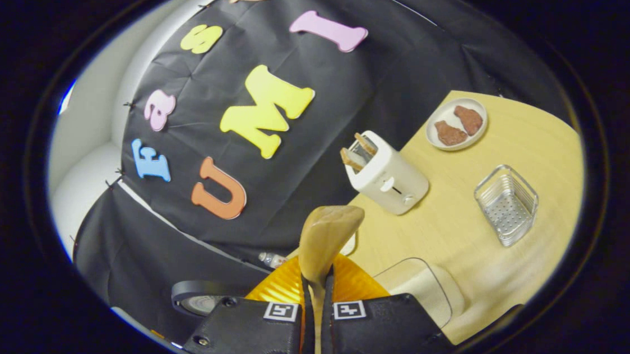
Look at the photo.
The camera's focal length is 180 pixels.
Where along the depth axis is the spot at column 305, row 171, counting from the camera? 726 mm
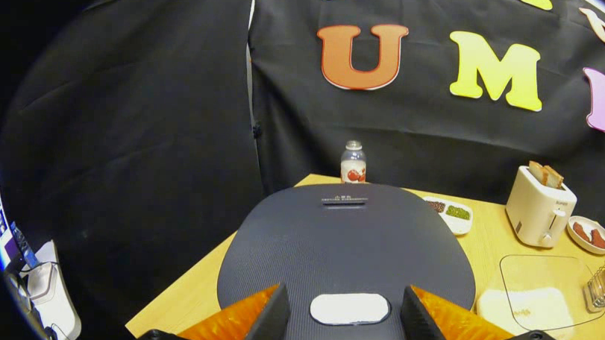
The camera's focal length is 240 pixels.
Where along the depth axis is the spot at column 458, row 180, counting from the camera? 674 mm
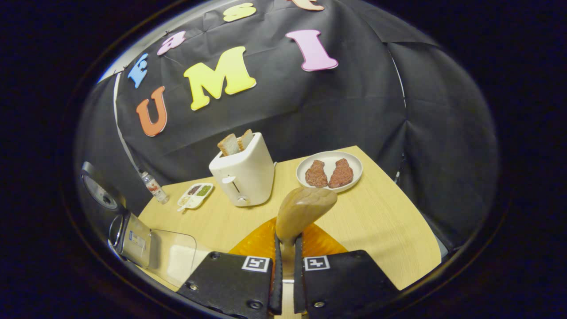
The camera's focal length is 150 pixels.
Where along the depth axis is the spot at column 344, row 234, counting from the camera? 228 mm
